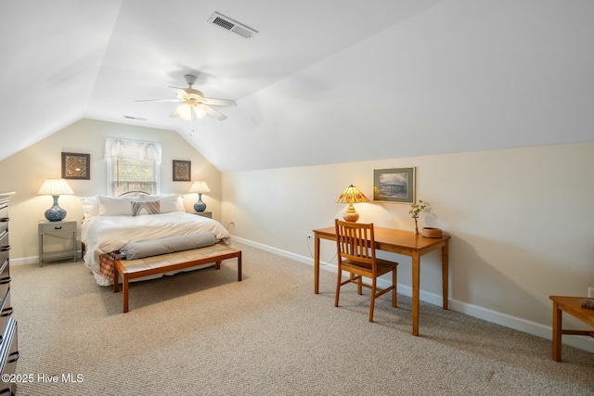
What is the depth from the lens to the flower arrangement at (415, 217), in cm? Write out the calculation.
Edges: (425, 202), (415, 233)
Real size parallel to the image plane ≈ 35.0 cm
Apparent size = √((425 − 415)² + (233 − 202)²) = 33 px
Focal length ≈ 270 px
Depth = focal length × real size / apparent size = 270 × 35.0 / 33 = 286.4 cm
